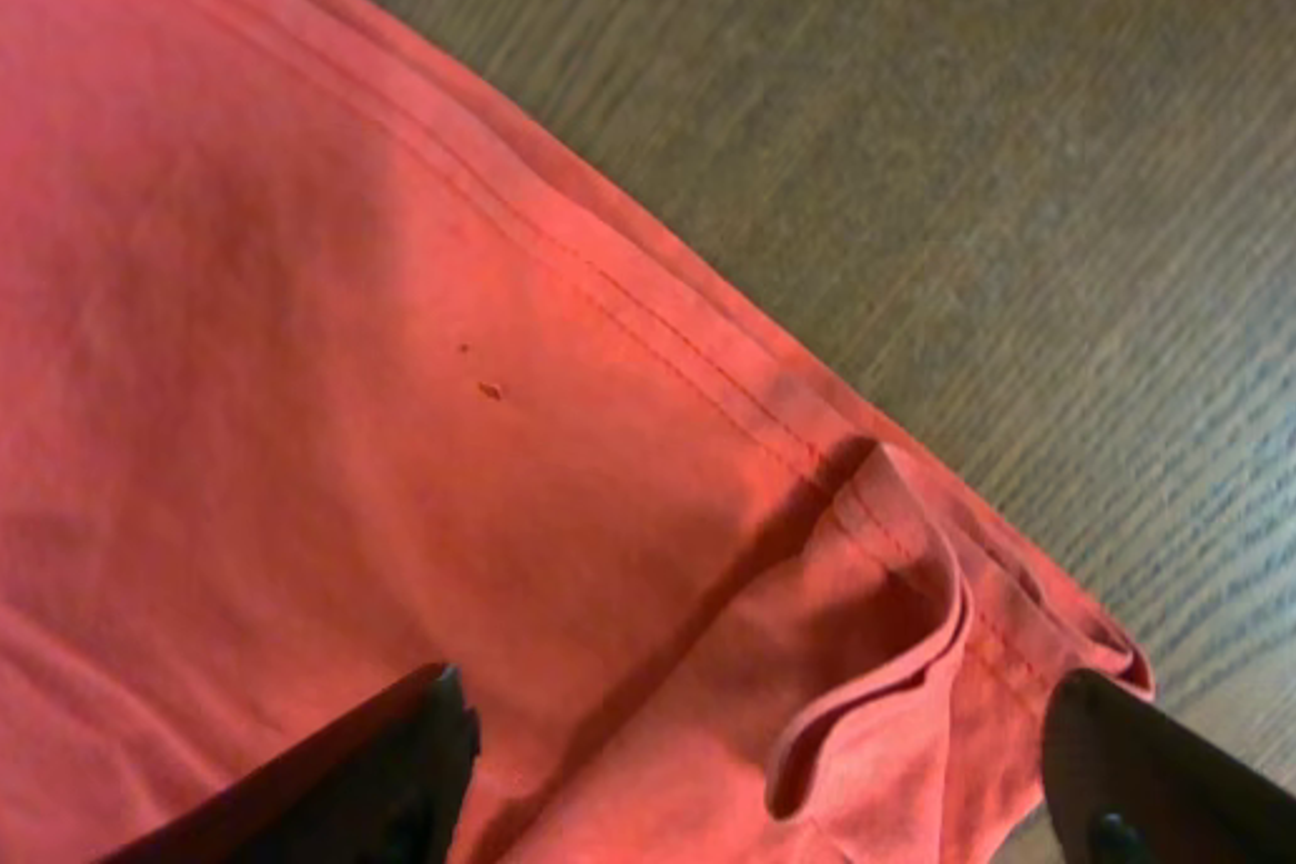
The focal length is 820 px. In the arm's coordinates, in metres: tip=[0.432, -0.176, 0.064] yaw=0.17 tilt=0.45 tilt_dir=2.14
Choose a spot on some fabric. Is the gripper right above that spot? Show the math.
Fabric: at (393, 425)
Spot straight below the gripper: (817, 584)
Offset right in the picture ≈ -0.097 m
Offset up in the picture ≈ 0.029 m
Picture right, in the arm's axes = (cos(yaw), sin(yaw)) = (cos(0.17), sin(0.17)) = (0.986, 0.169)
Picture up, in the arm's axes = (-sin(yaw), cos(yaw)) = (-0.169, 0.986)
Move = offset right × picture right + offset up × picture up = -0.097 × (0.986, 0.169) + 0.029 × (-0.169, 0.986) = (-0.101, 0.012) m
Target = tip + move = (0.432, -0.176) + (-0.101, 0.012) = (0.331, -0.164) m
Distance to move = √((-0.101)² + 0.012²) = 0.102 m
Lined up (within 0.02 m)? 0.102 ≥ 0.02, so no
